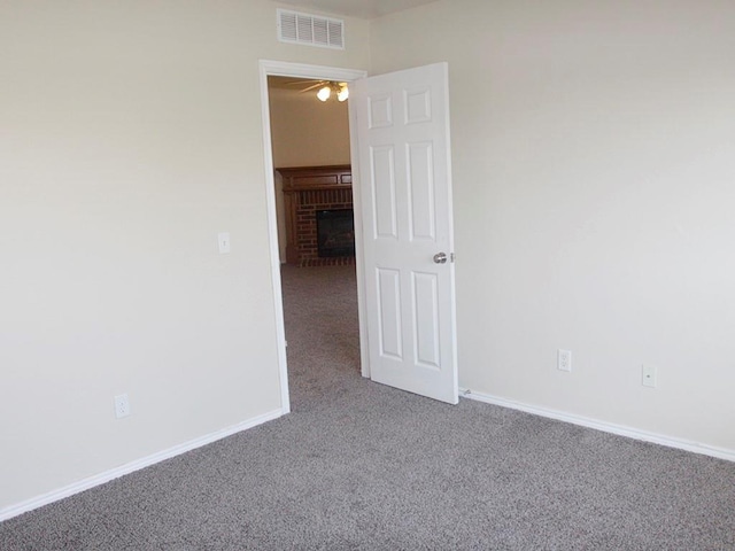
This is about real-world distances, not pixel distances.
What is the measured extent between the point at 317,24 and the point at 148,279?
1857mm

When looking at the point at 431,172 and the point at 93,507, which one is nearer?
the point at 93,507

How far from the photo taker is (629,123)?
9.71 ft

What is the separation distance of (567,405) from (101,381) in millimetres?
2505

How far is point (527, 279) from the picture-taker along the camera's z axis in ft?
11.4

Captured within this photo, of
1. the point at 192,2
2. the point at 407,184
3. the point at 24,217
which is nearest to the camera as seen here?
the point at 24,217

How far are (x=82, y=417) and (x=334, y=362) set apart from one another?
2.13m

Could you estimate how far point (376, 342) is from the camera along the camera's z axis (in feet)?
13.6

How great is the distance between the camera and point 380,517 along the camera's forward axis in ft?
8.37

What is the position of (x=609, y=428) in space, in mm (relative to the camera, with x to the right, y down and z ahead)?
(1309, 830, 3260)

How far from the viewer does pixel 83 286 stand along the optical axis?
9.32 ft

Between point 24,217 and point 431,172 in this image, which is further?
point 431,172

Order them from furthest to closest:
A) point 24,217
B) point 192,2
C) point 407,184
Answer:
point 407,184 > point 192,2 > point 24,217

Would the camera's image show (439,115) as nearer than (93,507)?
No

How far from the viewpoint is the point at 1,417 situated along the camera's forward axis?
265 centimetres

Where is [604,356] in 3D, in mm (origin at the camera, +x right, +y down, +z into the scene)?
(1278, 436, 3244)

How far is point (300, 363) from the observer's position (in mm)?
4703

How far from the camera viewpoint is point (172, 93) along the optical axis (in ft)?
10.1

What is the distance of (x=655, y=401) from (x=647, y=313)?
46 cm

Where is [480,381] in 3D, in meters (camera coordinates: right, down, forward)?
(0.72, 0.67, 3.82)

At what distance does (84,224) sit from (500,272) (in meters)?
2.27

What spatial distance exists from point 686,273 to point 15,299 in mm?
3086

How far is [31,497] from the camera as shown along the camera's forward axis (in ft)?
9.04
